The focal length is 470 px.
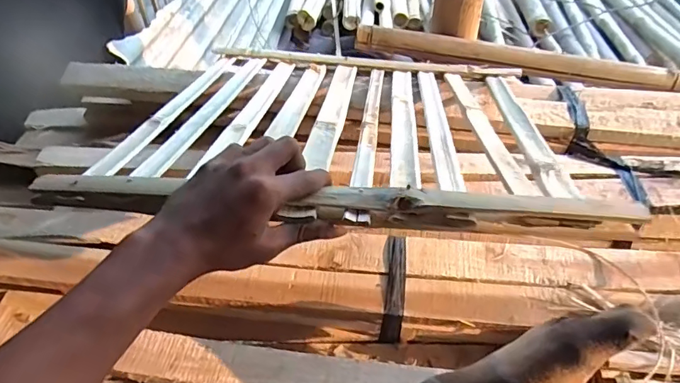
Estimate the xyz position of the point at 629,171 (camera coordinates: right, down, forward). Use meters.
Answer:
(0.386, -0.026, 0.629)

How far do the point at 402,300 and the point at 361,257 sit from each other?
0.070 metres

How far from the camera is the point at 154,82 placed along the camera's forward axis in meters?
0.721

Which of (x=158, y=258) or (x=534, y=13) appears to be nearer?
(x=158, y=258)

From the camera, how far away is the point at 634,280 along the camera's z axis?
20.88 inches

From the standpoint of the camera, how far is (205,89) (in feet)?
2.103

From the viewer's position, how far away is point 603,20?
2121mm

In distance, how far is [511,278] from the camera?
1.797 feet

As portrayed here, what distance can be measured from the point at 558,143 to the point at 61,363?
26.46 inches

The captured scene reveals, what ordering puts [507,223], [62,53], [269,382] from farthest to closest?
1. [62,53]
2. [269,382]
3. [507,223]

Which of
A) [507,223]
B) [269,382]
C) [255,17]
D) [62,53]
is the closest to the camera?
[507,223]

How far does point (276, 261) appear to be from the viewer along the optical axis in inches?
22.46

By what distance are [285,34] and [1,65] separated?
52.27 inches

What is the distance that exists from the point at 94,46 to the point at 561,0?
7.134 ft

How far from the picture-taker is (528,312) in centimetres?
52.6

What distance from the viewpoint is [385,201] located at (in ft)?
1.228

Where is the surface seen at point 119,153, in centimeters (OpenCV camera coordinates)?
(-22.3, -3.9, 47.9)

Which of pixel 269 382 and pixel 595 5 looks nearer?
pixel 269 382

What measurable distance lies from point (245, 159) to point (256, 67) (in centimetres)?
40.1

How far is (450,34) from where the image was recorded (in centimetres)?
81.6

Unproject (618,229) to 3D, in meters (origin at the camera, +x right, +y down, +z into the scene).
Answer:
(0.211, 0.029, 0.357)

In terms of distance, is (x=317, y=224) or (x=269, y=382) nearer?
(x=317, y=224)

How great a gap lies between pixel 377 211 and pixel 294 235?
6.8cm
